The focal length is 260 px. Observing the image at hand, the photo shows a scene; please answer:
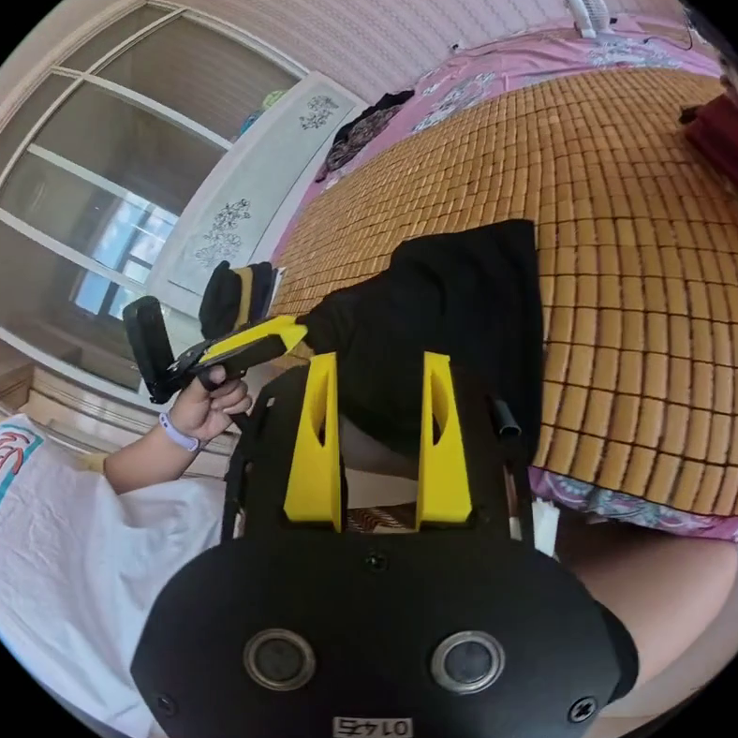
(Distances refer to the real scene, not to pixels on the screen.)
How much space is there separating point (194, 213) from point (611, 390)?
1.91 m

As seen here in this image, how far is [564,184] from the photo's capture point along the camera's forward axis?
0.29 m

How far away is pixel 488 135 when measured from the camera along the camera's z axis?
456mm

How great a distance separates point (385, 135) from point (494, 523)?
59.90 inches

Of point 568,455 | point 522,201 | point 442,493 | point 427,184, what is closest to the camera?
point 442,493

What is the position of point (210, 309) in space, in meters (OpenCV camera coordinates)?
(-0.663, -0.239, 0.962)

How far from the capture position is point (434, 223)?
1.648 ft

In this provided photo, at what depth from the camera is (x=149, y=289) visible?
1.16 metres

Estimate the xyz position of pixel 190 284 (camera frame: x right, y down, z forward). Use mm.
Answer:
(-1038, -474, 1270)

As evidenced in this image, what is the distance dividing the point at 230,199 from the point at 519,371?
1797 mm

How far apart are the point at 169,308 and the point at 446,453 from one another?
1.75 m

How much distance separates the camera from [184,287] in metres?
1.26

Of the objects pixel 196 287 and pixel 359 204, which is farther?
pixel 196 287

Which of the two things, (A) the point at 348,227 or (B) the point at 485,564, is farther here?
(A) the point at 348,227

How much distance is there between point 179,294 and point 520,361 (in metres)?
1.66

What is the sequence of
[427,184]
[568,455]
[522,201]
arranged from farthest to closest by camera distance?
[427,184]
[522,201]
[568,455]

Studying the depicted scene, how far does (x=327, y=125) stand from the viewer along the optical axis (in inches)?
58.33

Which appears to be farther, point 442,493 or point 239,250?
point 239,250

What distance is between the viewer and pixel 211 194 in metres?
1.23

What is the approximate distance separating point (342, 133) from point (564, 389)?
2.02 metres

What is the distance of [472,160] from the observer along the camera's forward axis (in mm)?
478

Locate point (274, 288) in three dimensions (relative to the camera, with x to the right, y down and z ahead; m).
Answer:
(-0.444, -0.370, 1.149)

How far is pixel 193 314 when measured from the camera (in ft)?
4.31
